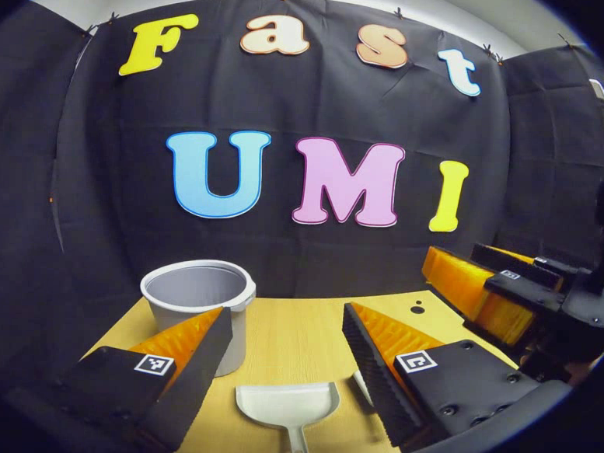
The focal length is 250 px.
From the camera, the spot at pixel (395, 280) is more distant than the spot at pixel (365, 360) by 553 mm.
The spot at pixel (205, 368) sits 91 mm from the camera.
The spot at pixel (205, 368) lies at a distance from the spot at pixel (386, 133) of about 581 mm.
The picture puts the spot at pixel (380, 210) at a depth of 572 mm.
